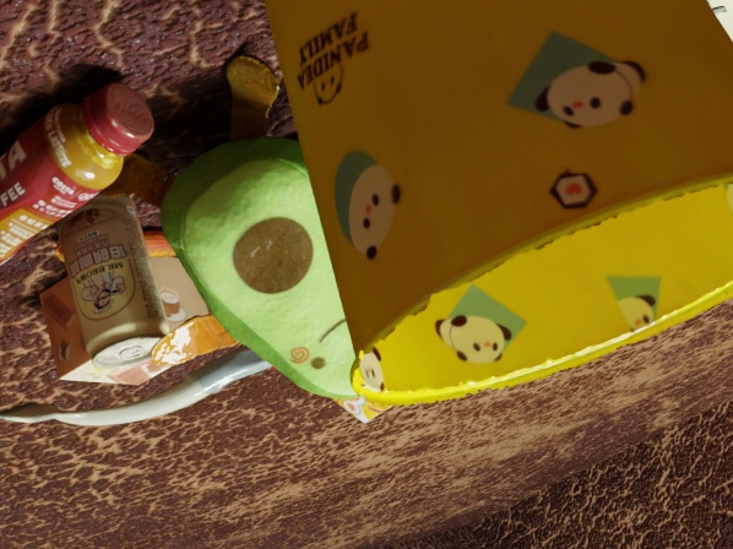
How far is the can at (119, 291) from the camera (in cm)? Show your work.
Edges: (93, 198), (134, 364)
Actual size ≈ 12.0 cm
Size in pixels = √((134 - 93)² + (364 - 198)²) = 171 px
Focal length ≈ 1120 px
Depth = focal length × actual size / size in pixels = 1120 × 12.0 / 171 = 78.6 cm
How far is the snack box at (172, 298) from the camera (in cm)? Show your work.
Edges: (50, 344), (207, 307)
Actual size ≈ 13.2 cm
Size in pixels = √((207 - 50)² + (344 - 307)²) = 161 px
Depth = focal length × actual size / size in pixels = 1120 × 13.2 / 161 = 91.8 cm
